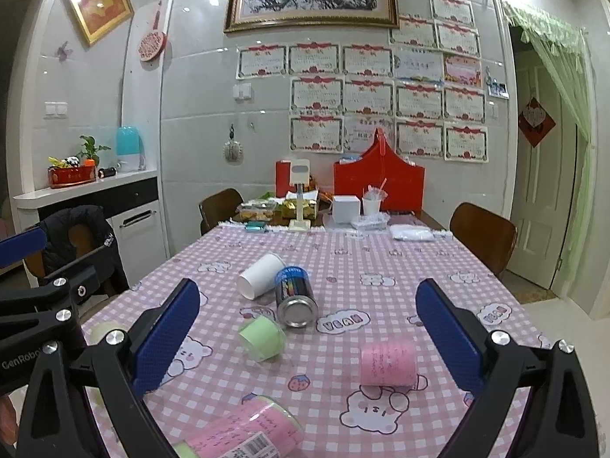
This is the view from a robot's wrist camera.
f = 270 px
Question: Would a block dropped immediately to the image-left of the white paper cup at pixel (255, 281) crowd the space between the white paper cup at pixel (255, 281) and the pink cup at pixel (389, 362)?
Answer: No.

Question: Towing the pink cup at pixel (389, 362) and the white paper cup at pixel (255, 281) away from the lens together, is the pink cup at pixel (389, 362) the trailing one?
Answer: Yes.

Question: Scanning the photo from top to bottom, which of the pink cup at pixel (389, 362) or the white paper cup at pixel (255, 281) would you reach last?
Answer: The pink cup.

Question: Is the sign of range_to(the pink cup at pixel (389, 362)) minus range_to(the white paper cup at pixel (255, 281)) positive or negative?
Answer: Negative.

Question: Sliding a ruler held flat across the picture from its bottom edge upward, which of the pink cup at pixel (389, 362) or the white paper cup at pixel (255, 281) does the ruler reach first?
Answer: The pink cup.

